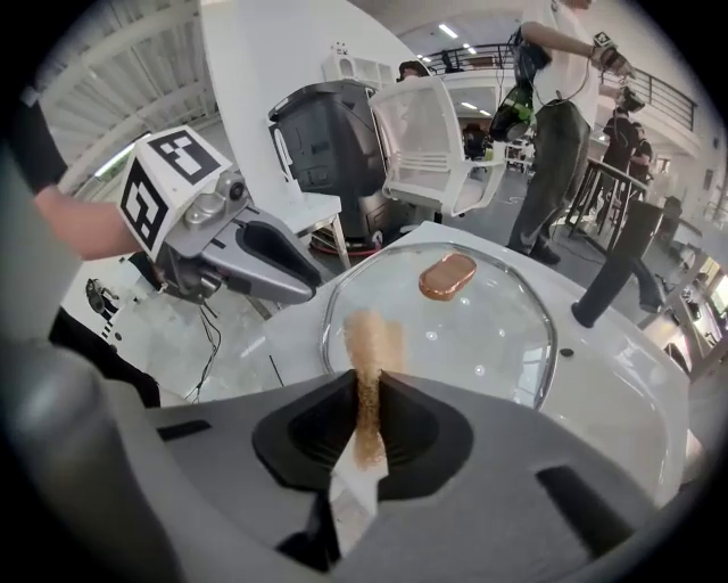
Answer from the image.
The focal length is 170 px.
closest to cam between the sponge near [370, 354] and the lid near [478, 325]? That's the sponge.
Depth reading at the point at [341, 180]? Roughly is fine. About 34 inches from the camera.
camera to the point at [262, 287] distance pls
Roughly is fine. It's roughly 5 inches from the lens.
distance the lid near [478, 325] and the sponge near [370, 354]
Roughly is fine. I'd say 7 inches.
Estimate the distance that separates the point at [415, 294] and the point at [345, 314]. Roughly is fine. Around 4 inches, point to point.
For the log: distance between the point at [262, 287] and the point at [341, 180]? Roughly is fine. Roughly 37 inches.
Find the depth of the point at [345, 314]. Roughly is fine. Close to 9 inches.
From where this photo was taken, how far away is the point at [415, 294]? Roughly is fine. 10 inches.
